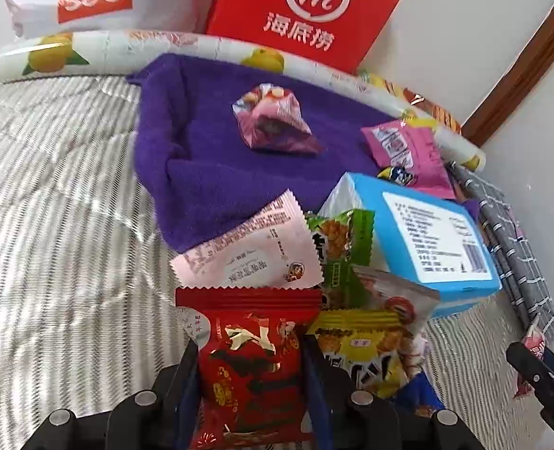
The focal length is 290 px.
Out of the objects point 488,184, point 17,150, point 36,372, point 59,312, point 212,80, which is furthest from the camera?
point 488,184

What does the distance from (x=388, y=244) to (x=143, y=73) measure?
0.963ft

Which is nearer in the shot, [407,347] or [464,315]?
[407,347]

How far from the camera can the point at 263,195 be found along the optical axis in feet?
0.564

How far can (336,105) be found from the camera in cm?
36.2

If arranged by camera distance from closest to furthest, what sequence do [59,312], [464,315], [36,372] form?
[36,372], [59,312], [464,315]

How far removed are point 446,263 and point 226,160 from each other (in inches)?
7.00

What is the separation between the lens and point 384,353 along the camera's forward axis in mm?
107

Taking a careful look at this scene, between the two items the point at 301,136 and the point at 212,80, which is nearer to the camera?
the point at 301,136

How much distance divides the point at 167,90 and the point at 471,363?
35.2 cm

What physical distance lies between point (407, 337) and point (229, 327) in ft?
0.241

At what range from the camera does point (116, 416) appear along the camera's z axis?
55 mm

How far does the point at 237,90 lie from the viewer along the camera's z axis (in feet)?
1.013

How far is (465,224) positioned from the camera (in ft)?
0.713

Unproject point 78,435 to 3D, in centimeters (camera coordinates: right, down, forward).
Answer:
(-5.3, 5.5, 4.9)

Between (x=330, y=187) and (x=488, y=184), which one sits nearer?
(x=330, y=187)

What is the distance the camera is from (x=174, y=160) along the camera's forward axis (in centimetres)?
15.3

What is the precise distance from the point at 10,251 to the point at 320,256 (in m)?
0.179

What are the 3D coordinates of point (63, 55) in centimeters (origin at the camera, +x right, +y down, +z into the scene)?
(-22.1, -19.9, 21.4)

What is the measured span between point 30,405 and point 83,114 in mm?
243

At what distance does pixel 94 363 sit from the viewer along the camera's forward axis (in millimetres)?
107

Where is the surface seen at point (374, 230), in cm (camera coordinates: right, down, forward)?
(5.3, 0.2, 15.5)

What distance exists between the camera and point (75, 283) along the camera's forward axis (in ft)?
0.418
